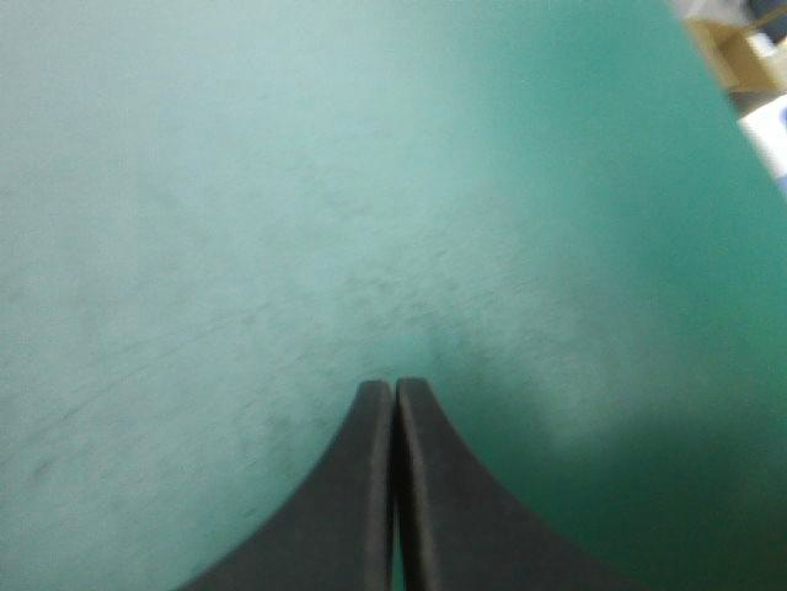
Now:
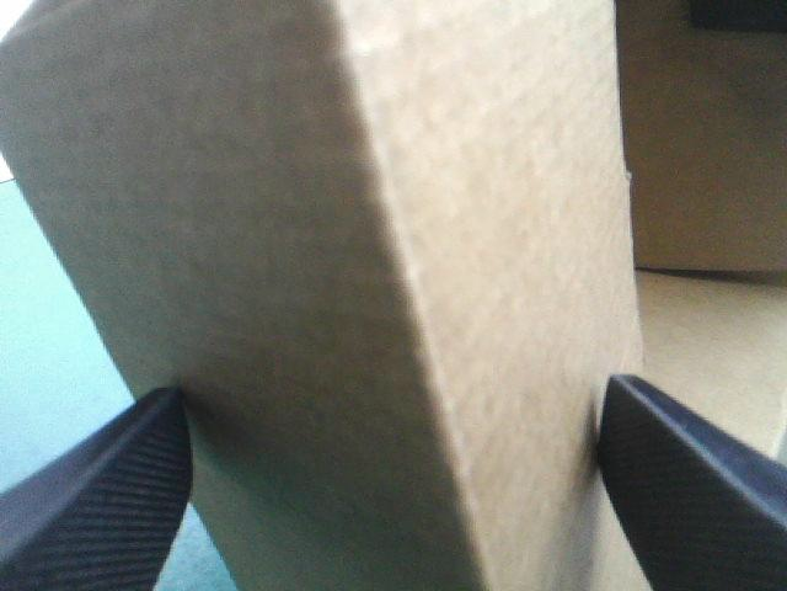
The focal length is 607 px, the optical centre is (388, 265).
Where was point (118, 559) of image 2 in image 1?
on the gripper
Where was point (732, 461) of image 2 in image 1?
on the gripper
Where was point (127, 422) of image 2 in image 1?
on the gripper
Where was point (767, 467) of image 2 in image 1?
on the gripper
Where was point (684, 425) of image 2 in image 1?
on the gripper
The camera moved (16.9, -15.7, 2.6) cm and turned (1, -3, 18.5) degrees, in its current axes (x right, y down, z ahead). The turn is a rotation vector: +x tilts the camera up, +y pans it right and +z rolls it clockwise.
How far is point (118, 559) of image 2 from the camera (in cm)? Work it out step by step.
Same point in image 1: it moves with the camera, so can't triangulate
Estimated depth ≈ 9.2 cm
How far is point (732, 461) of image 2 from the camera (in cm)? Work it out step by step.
Same point in image 1: it moves with the camera, so can't triangulate
Estimated depth ≈ 8.4 cm
